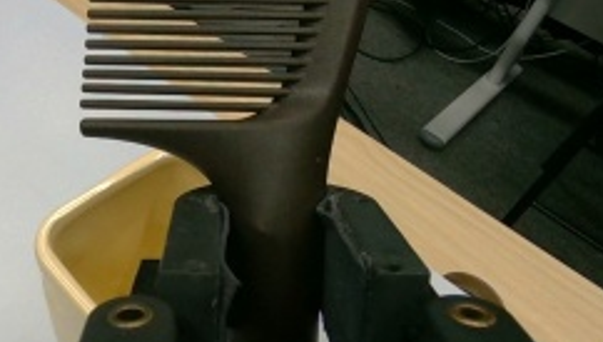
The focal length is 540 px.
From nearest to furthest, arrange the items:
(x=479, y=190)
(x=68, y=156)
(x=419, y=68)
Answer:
1. (x=68, y=156)
2. (x=479, y=190)
3. (x=419, y=68)

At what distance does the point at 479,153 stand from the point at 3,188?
1313 millimetres

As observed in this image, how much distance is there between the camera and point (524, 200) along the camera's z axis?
1099mm

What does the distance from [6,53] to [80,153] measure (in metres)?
0.123

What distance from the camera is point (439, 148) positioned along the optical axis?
4.724ft

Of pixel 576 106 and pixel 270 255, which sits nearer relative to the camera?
pixel 270 255

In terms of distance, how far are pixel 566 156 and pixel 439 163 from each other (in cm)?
38.3

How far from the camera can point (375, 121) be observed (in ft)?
4.797

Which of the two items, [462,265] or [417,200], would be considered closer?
[462,265]

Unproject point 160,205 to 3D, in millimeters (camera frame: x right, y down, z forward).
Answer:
(-65, 16, 244)

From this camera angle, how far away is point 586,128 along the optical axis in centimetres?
103.7

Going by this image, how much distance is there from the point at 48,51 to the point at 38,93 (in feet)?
0.165

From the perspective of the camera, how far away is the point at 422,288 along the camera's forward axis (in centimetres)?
7.3

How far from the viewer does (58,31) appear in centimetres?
43.0

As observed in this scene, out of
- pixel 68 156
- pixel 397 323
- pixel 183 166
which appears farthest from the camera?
pixel 68 156

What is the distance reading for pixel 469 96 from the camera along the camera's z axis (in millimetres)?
1568

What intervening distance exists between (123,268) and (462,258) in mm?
244

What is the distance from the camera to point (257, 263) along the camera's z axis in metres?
0.091

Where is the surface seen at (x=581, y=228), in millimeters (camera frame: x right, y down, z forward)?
(647, 137, 1361)

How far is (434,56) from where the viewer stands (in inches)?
67.69

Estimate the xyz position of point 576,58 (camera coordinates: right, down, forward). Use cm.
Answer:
(83.1, -34.0, 180.6)

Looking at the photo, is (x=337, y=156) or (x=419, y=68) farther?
(x=419, y=68)

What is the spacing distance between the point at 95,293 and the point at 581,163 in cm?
151.5
